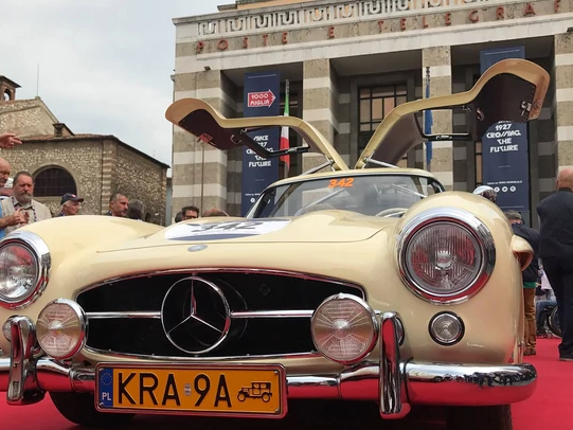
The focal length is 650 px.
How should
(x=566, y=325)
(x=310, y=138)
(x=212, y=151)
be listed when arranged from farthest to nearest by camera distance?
(x=212, y=151) → (x=566, y=325) → (x=310, y=138)

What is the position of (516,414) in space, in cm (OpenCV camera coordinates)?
(107, 93, 302)

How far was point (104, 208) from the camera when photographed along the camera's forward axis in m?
29.5

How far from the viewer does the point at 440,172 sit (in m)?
19.8

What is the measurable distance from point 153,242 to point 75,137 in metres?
29.0

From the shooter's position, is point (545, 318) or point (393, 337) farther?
point (545, 318)

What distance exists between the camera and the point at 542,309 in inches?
389

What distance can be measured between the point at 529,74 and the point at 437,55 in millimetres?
18130

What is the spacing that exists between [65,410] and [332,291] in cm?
129

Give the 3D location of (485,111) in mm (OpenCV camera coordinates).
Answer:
(1121, -580, 3742)

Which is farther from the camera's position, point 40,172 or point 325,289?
point 40,172

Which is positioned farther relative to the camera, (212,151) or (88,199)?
(88,199)

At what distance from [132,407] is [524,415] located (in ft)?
6.25

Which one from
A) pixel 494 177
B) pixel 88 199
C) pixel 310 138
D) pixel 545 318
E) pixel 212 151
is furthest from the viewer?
pixel 88 199

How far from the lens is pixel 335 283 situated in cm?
199

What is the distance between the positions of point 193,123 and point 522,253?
8.51 ft

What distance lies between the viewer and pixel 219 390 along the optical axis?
190 cm

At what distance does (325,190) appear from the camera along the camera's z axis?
3.50 metres

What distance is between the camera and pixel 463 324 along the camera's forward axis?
1904 mm

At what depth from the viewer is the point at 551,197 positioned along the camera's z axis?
5873mm

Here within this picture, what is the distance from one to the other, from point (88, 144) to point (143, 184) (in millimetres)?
4250

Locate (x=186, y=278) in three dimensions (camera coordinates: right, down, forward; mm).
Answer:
(-322, 204, 2076)

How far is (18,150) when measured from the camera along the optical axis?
30150 millimetres
